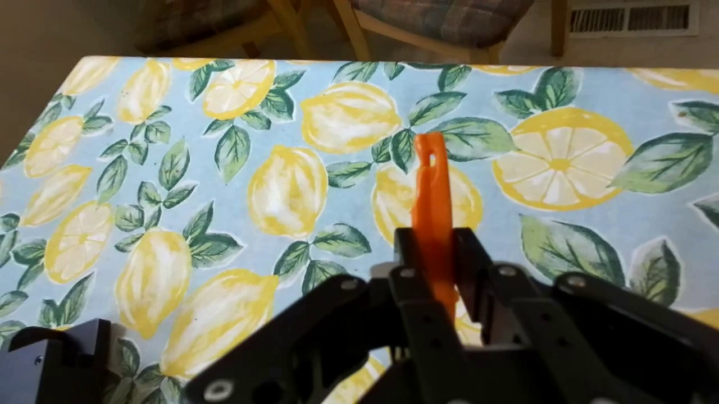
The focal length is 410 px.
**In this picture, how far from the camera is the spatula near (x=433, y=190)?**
approx. 16.7 centimeters

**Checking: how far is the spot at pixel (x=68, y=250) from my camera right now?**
approx. 36.5 centimeters

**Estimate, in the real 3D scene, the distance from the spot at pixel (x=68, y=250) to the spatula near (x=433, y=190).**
approx. 35.3 centimeters

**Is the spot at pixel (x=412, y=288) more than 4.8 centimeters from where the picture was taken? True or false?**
true

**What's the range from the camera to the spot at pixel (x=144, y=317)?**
approx. 30.4 centimeters

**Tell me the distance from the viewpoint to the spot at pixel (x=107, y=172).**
approx. 39.6 centimeters

